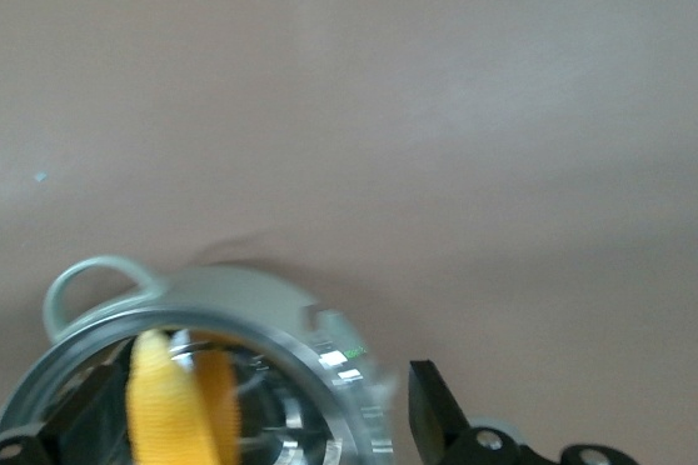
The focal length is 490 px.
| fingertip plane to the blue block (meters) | blue block not visible |
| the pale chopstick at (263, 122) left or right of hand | no pale chopstick in this image |
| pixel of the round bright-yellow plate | not in the image |
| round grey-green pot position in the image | (260, 309) |
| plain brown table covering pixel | (298, 53) |
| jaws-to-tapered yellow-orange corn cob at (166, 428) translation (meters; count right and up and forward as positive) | -0.059, -0.075, 0.083 |
